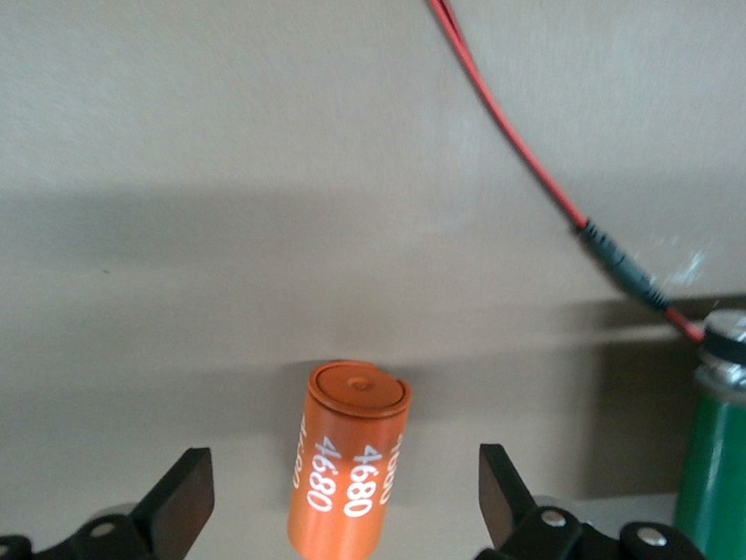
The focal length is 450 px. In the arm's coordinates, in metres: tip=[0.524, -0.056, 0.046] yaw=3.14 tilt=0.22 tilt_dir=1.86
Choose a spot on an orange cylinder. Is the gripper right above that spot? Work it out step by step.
Orange cylinder: pixel (347, 461)
Going straight down, the gripper lands at: (348, 429)
Offset right in the picture ≈ -0.001 m
Offset up in the picture ≈ -0.014 m
Picture right, in the arm's axes = (cos(yaw), sin(yaw)) = (cos(3.14), sin(3.14)) = (-1.000, 0.002)
Picture up, in the arm's axes = (-sin(yaw), cos(yaw)) = (-0.002, -1.000)
Move = offset right × picture right + offset up × picture up = -0.001 × (-1.000, 0.002) + (-0.014) × (-0.002, -1.000) = (0.001, 0.014) m
Target = tip + move = (0.524, -0.056) + (0.001, 0.014) = (0.525, -0.042) m
Length of the move = √(0.001² + 0.014²) = 0.014 m
Lined up (within 0.02 m)? 0.014 < 0.02, so yes
